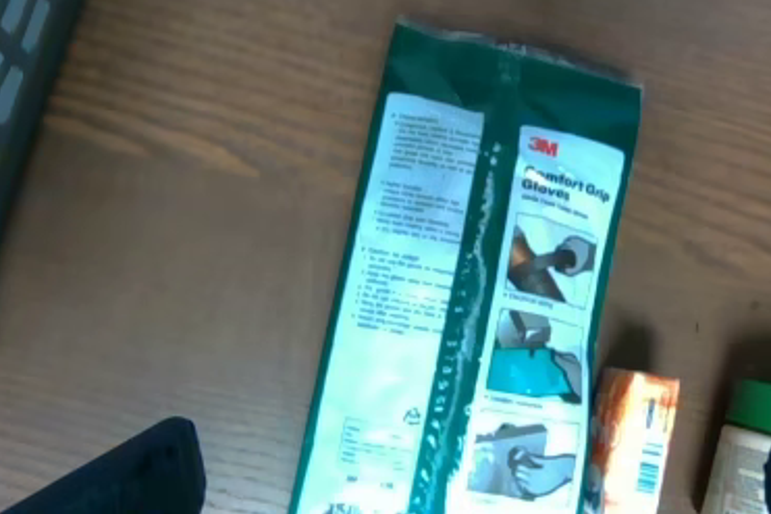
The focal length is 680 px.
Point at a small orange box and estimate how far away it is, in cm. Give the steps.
Location: (634, 396)
Endpoints: (593, 446), (664, 460)
Apparent span = √((664 − 593)² + (460 − 446)²) = 72 px
Real span ≈ 3.4 cm
Distance from the camera = focal length × real span ÷ apparent span = 680 × 3.4 ÷ 72 = 32.1 cm
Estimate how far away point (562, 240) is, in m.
0.34
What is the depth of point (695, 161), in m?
0.40
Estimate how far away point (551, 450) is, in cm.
31.8
